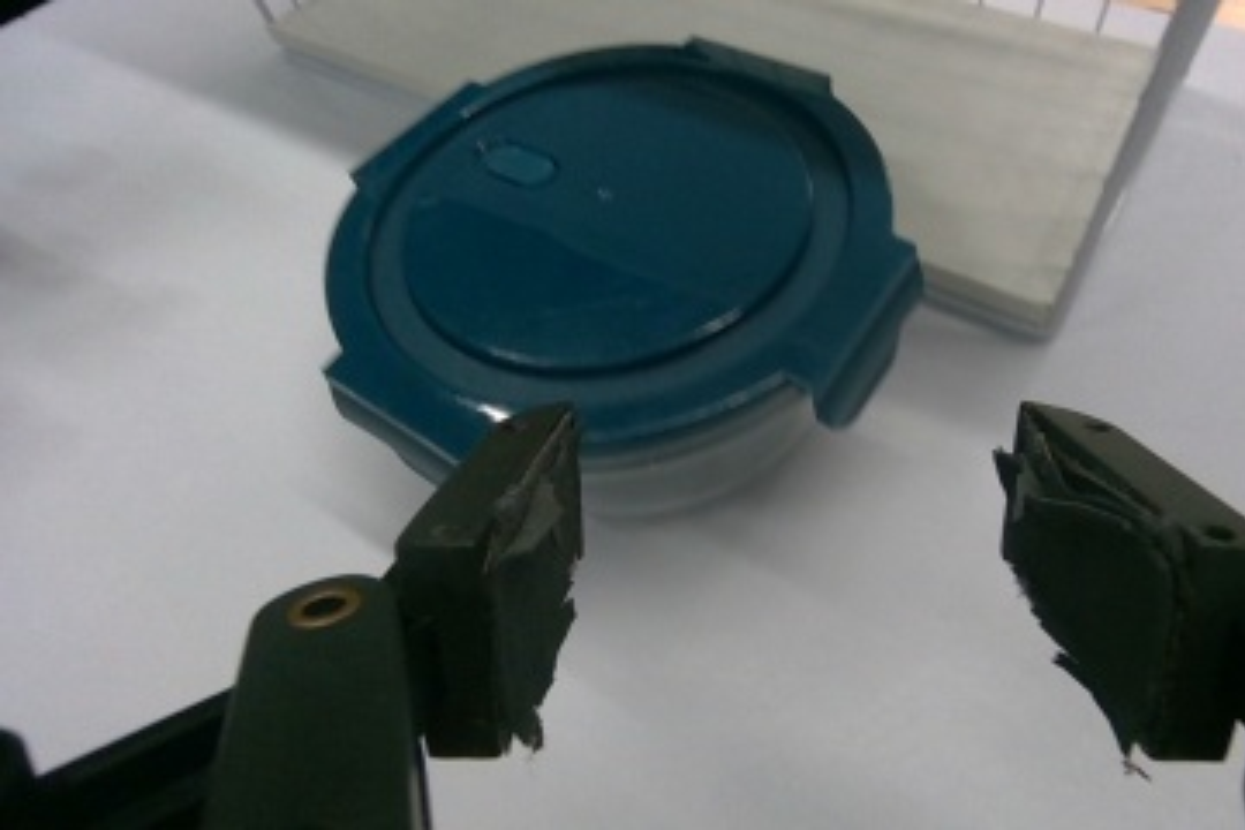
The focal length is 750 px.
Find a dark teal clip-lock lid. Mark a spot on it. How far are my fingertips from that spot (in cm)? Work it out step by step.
Where the fingertips would meet: at (790, 472), depth ≈ 11.2 cm
Dark teal clip-lock lid: at (617, 250), depth ≈ 18.7 cm
Ahead = object depth - fingertip depth = 18.7 - 11.2 = 7.5 cm
Right of the fingertips ≈ -3.7 cm
Down from the fingertips ≈ -5.0 cm
Total distance = √(ahead² + right² + down²) = √(7.5² + (-3.7)² + (-5.0)²) = 9.7 cm
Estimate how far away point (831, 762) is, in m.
0.18
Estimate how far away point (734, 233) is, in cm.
18.8
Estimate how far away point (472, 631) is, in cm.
7.2
